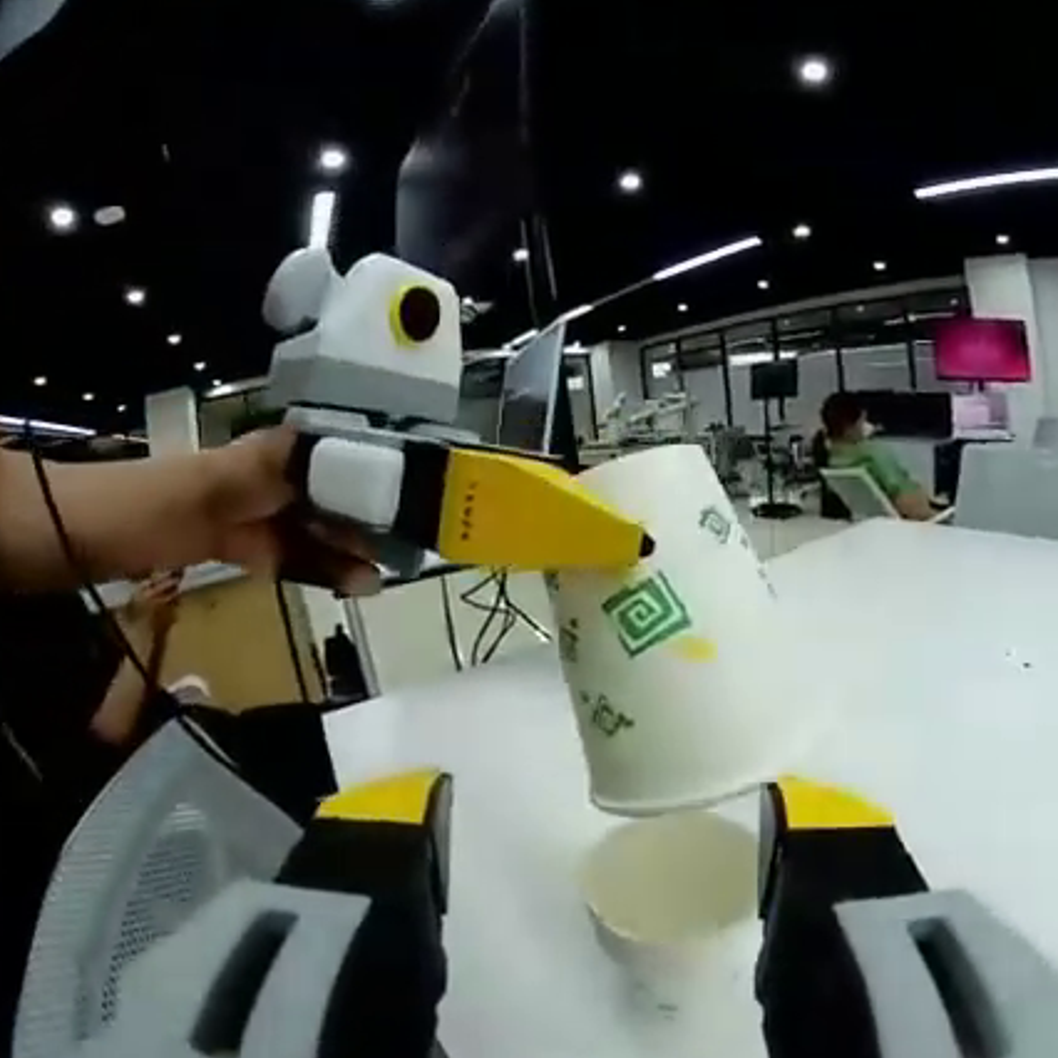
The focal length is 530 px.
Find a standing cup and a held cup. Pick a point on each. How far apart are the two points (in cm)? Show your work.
Standing cup: at (669, 902), depth ≈ 16.1 cm
Held cup: at (674, 646), depth ≈ 12.0 cm
Difference across the image ≈ 11.5 cm
Depth difference = 16.1 - 12.0 = 4.1 cm
Straight-line distance = sqrt(difference across the image^2 + depth difference^2) = sqrt(11.5^2 + 4.1^2) = 12.2 cm
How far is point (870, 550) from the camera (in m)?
0.917
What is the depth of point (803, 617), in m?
0.656
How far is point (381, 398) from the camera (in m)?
0.183
